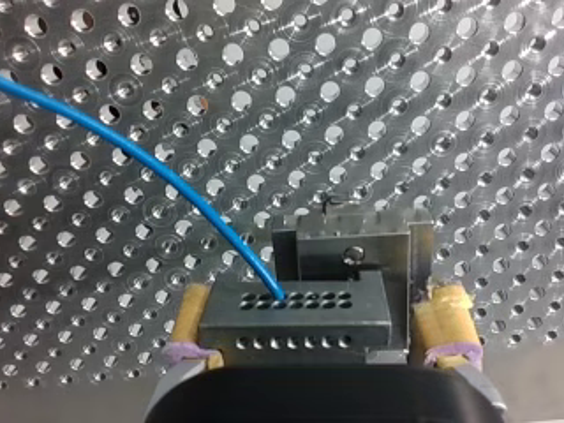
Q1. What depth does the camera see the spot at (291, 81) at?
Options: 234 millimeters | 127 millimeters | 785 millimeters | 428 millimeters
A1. 234 millimeters

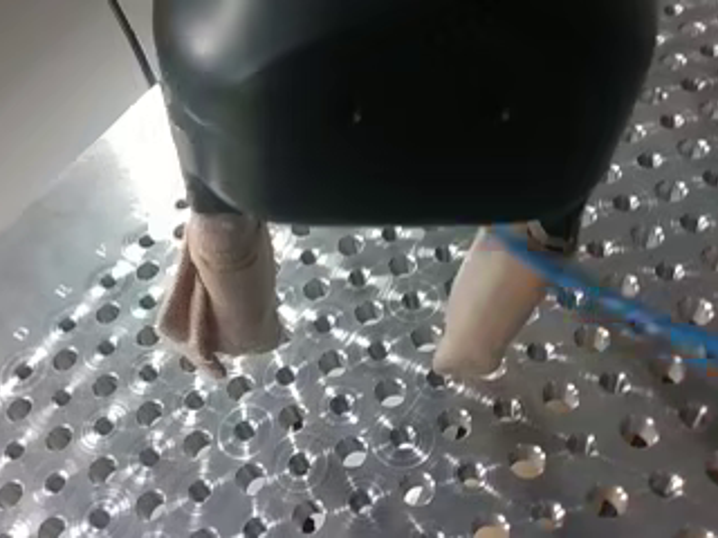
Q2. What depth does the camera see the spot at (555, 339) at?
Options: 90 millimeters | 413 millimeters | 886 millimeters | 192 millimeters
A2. 192 millimeters

